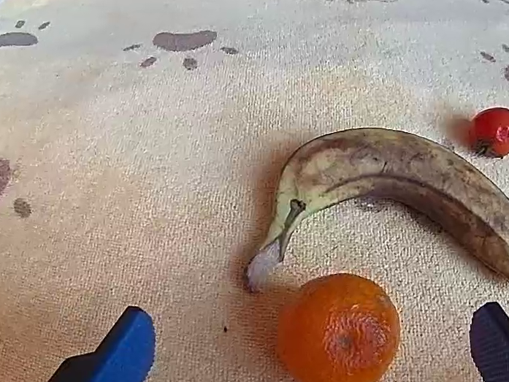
### If this photo were turned upside down, would the spotted banana at (404, 180) show up to the right or left of the small tomato at (496, 131)?
right

### If the small tomato at (496, 131) and the loose orange at (337, 332) were lined up directly in front of the lens without changing how far each is from it, which would be at least partly hidden, the loose orange at (337, 332) or the small tomato at (496, 131)?
the small tomato

### If someone accidentally deleted half the image and the spotted banana at (404, 180) vanished, which half went, right or left?
right

### To reach the small tomato at (496, 131) starting at the loose orange at (337, 332), which would be the wrong way to move in the image, right or left?
left

### Suppose a person claims the loose orange at (337, 332) is closer to the lens than the spotted banana at (404, 180). Is that person wrong or right?
right

